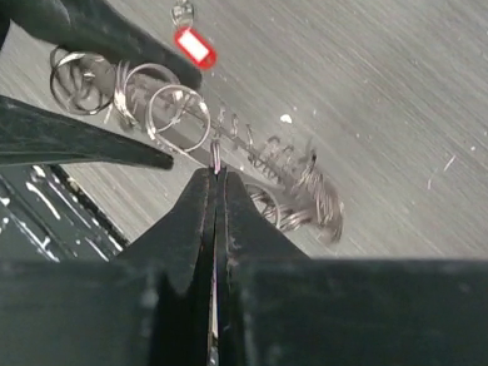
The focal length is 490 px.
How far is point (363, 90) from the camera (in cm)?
46.1
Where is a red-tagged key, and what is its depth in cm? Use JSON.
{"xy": [189, 39], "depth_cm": 48.2}
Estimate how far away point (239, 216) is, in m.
0.10
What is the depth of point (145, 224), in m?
0.48
